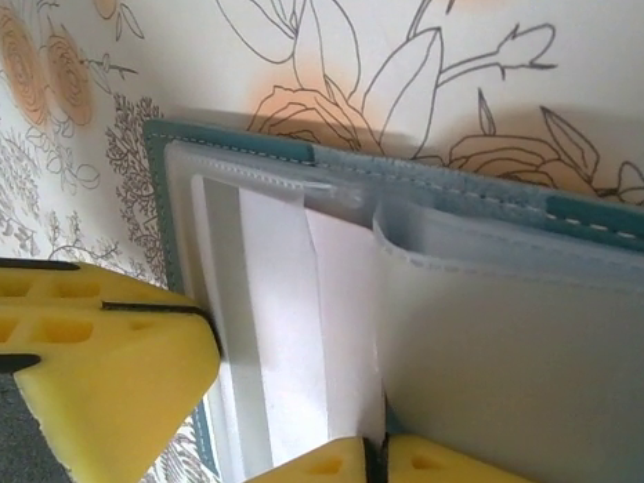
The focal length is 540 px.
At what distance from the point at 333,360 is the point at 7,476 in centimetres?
5.9

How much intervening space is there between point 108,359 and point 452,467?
64 millimetres

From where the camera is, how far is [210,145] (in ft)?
0.38

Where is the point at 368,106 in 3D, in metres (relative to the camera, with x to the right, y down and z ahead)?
(0.007, -0.021, 0.084)

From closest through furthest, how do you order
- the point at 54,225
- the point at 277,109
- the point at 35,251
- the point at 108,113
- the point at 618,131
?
the point at 618,131
the point at 277,109
the point at 108,113
the point at 54,225
the point at 35,251

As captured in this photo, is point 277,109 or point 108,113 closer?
point 277,109

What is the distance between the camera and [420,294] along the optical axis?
0.245 ft

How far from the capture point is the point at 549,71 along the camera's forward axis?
6.1 centimetres

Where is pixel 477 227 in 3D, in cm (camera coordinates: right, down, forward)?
(2.0, -0.2, 6.8)

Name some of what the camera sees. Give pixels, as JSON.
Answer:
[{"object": "clear sleeves", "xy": [586, 341]}]

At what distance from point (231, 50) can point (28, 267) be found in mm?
72

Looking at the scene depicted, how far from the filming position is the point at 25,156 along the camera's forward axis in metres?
0.23

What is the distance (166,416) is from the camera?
0.11 metres

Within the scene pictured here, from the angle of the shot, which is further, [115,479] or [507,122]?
[115,479]

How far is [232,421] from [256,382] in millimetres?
25

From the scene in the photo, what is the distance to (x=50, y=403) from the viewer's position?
0.307ft

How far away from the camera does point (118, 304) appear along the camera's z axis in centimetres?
12.1

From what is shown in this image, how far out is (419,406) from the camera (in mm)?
82
